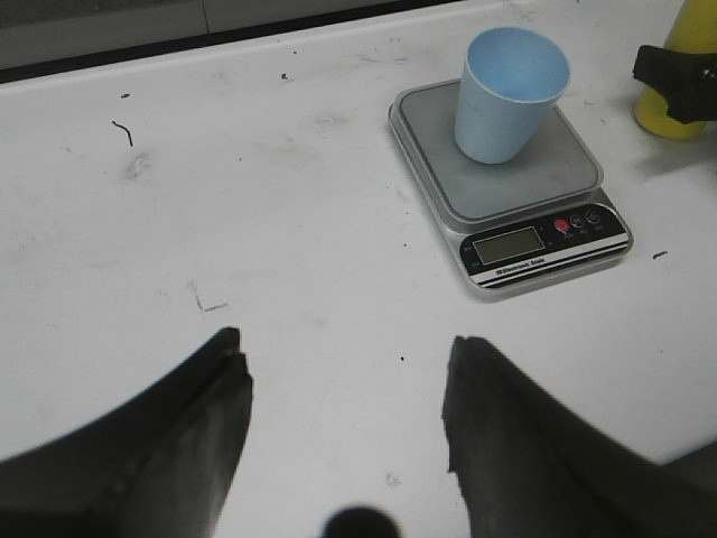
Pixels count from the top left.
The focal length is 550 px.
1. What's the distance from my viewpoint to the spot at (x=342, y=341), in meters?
Roughly 0.402 meters from the viewpoint.
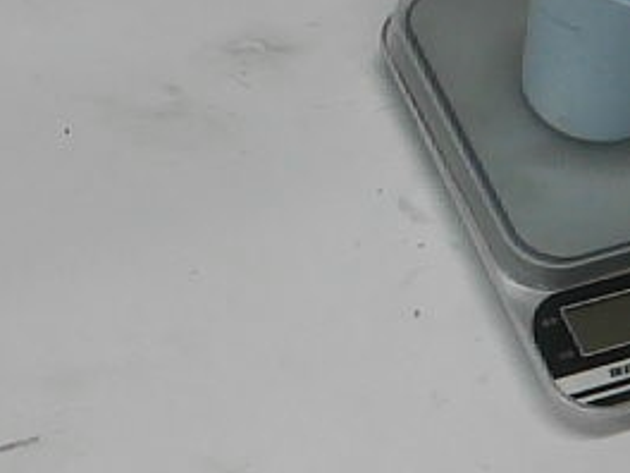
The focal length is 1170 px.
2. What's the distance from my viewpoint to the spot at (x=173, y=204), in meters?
Roughly 0.470 meters from the viewpoint.
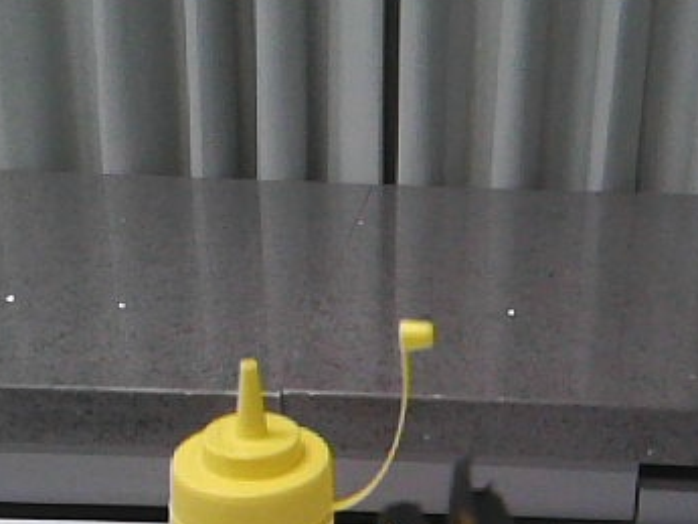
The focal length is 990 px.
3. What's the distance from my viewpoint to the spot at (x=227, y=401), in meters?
Roughly 0.614 meters from the viewpoint.
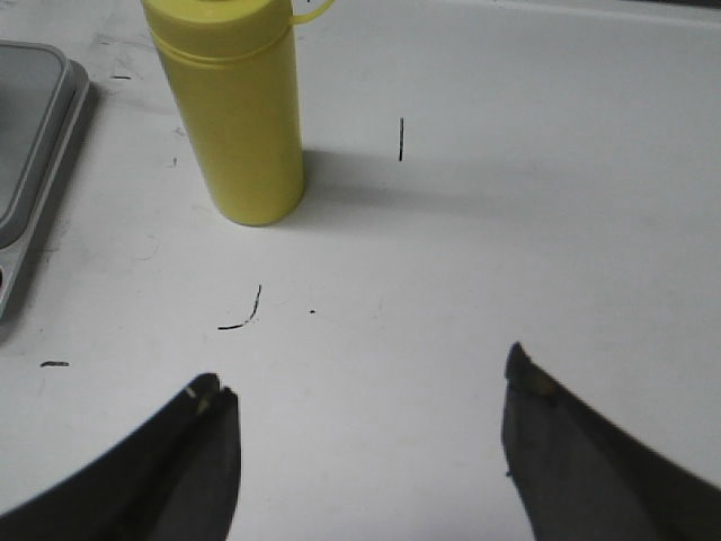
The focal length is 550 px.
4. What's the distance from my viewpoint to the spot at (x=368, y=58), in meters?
Roughly 0.431 meters from the viewpoint.
